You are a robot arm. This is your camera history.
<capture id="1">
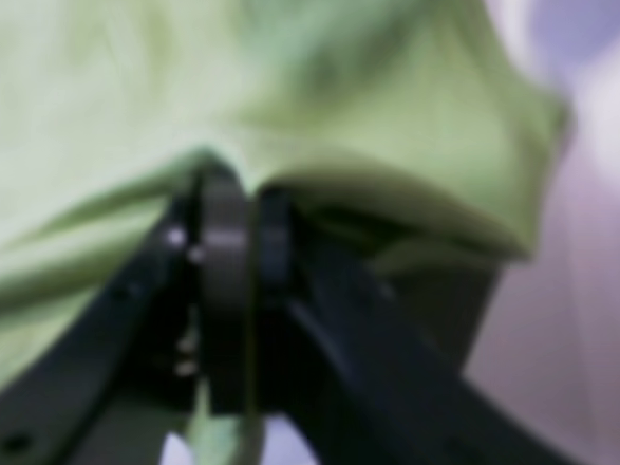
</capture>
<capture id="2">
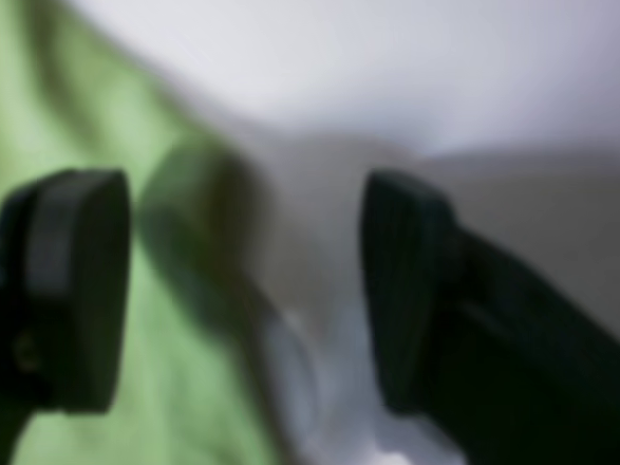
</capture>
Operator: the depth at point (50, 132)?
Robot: 5 in
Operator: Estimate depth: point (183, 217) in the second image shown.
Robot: 5 in
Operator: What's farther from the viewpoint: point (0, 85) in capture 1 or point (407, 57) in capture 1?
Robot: Point (0, 85) in capture 1
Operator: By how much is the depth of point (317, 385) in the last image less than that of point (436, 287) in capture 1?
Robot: 3 in
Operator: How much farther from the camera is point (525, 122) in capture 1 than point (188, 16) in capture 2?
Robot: 2 in
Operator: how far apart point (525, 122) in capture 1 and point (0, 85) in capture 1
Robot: 8 in
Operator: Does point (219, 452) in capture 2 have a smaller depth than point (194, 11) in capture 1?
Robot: Yes
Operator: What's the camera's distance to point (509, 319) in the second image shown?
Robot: 3 in
